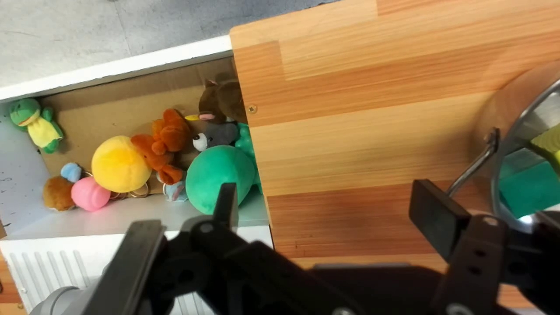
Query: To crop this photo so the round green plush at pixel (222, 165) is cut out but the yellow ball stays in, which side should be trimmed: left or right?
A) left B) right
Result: B
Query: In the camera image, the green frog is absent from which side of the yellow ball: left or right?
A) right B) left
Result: A
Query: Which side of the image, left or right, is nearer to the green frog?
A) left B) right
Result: A
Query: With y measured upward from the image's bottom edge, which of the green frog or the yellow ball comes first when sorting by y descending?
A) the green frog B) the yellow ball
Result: A
